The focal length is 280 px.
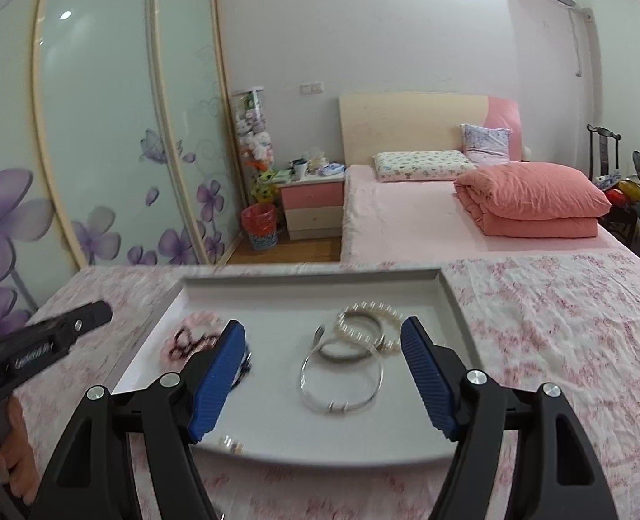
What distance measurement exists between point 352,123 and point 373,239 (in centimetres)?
120.8

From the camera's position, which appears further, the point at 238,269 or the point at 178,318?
the point at 238,269

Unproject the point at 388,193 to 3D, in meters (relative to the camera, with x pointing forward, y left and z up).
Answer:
(1.453, -0.368, 0.358)

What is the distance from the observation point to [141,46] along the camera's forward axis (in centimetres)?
89.8

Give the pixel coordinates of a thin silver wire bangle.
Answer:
(342, 379)

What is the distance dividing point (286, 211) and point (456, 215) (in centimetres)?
120.1

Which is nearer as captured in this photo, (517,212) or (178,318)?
(178,318)

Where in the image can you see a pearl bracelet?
[369,314]

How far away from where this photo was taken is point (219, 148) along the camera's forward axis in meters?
1.847

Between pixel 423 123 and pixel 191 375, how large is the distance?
214.9cm

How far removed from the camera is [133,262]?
1075mm

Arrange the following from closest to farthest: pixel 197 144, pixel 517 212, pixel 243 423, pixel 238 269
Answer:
pixel 243 423 < pixel 238 269 < pixel 517 212 < pixel 197 144

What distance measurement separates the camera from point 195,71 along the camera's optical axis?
1421 millimetres

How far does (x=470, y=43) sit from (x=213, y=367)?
8.150 feet

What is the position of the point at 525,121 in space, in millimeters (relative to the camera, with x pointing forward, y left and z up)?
(1664, -1747, 1155)

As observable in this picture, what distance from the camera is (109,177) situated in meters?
0.909

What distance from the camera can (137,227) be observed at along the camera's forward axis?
1.110m

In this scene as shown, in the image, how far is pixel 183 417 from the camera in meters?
0.063

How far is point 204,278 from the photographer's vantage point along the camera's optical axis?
334 mm

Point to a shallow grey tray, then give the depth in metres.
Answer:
(452, 301), 0.251 metres
